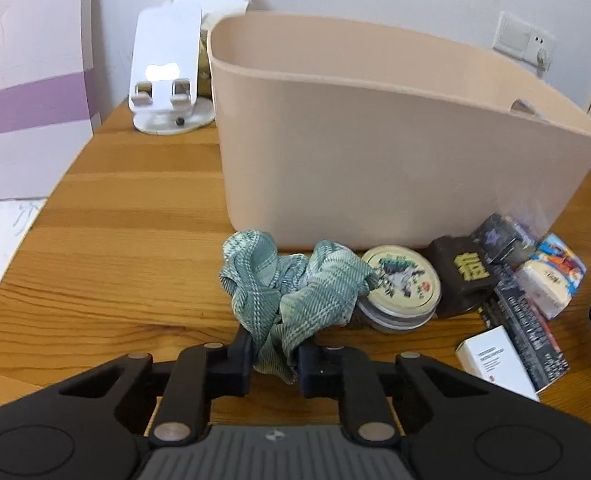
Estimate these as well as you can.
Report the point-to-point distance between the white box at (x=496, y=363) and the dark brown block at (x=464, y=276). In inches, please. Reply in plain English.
About 2.1 inches.

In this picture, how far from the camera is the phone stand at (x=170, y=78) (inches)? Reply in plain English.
I'd say 11.0 inches.

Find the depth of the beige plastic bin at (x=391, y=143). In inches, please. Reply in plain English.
5.9 inches from the camera.

